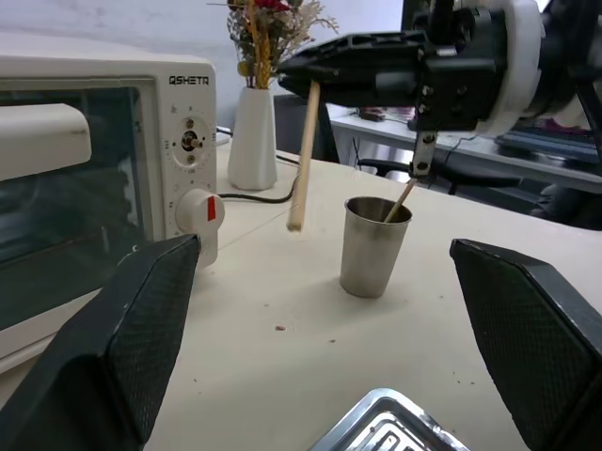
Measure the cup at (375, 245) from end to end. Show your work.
True span ≈ 10.0 cm
Edges: (372, 298), (379, 197)
Apparent span = √((379 − 372)² + (298 − 197)²) = 101 px
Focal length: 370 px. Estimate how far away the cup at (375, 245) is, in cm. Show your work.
Distance = focal length × true span / apparent span = 370 × 10.0 / 101 = 36.6 cm
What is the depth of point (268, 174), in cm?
60.3
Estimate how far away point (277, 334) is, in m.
0.310
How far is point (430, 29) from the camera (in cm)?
18.3
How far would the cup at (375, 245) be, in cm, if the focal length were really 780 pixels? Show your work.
Distance = focal length × true span / apparent span = 780 × 10.0 / 101 = 77.2 cm
